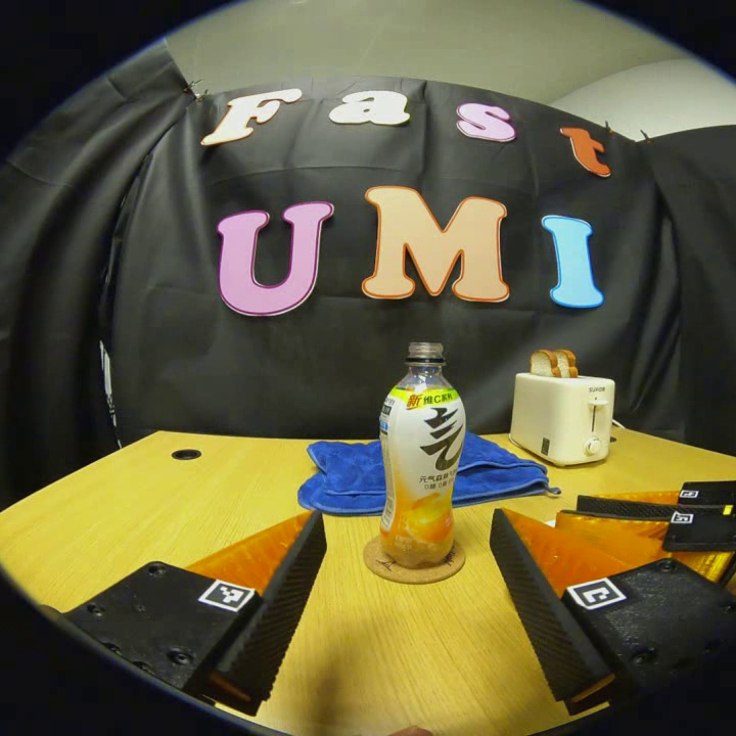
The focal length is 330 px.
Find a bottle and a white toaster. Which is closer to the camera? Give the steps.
Bottle: pixel (424, 422), depth ≈ 20.9 cm
White toaster: pixel (560, 405), depth ≈ 50.2 cm
Compare the depths: 20.9 < 50.2
Closer: bottle
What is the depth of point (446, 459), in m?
0.22
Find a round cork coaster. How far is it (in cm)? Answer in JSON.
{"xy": [415, 576], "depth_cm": 21.5}
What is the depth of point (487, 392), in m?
0.76
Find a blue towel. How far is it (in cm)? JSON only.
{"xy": [342, 492], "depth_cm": 35.7}
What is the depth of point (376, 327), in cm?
68.9
